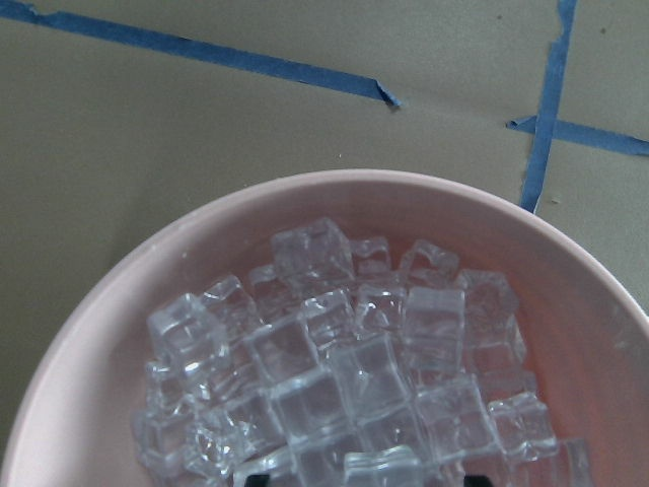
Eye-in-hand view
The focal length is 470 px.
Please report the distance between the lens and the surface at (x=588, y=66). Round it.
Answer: 0.25 metres
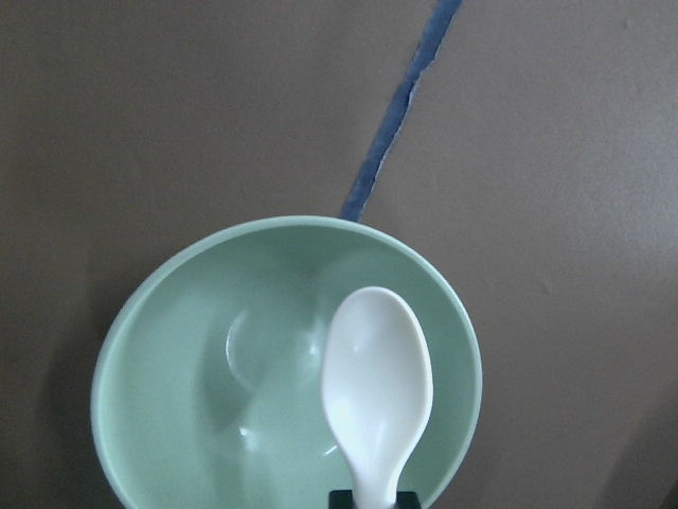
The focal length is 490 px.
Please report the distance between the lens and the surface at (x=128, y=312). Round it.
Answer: 0.15 metres
